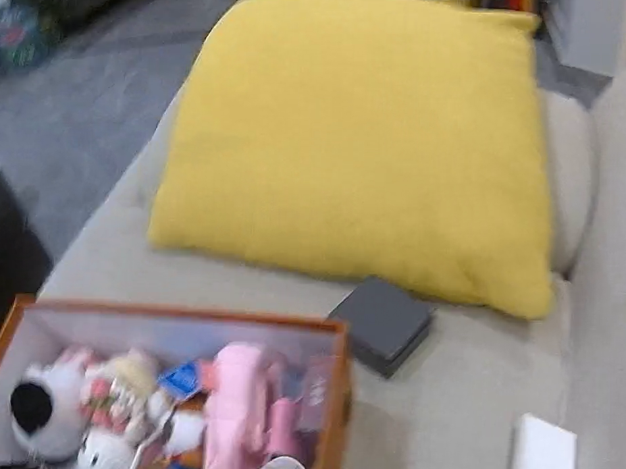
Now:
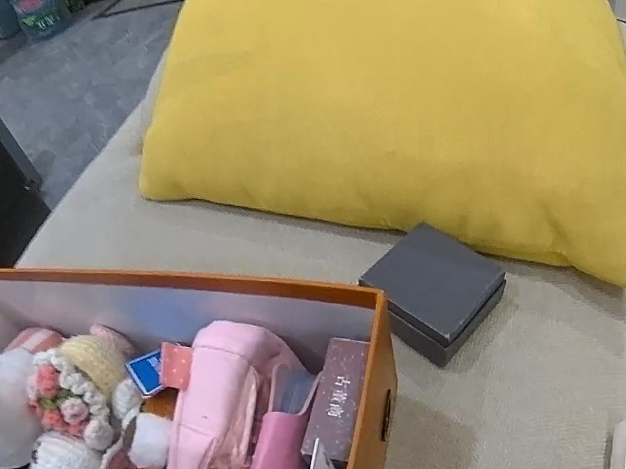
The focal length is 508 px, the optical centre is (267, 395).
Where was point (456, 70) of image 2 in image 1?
[402, 158]
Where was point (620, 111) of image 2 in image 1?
[526, 185]
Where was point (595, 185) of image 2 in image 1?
[502, 244]
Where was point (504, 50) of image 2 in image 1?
[439, 142]
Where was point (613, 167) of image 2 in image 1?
[517, 230]
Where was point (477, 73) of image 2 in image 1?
[417, 161]
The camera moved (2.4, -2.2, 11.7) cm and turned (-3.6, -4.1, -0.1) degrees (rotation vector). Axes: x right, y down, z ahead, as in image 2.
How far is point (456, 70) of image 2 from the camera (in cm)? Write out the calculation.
In image 1: (402, 158)
Lens distortion: too large to triangulate
Estimated depth ≈ 26.9 cm
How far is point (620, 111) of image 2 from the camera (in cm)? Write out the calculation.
In image 1: (526, 185)
Lens distortion: too large to triangulate
Estimated depth ≈ 22.9 cm
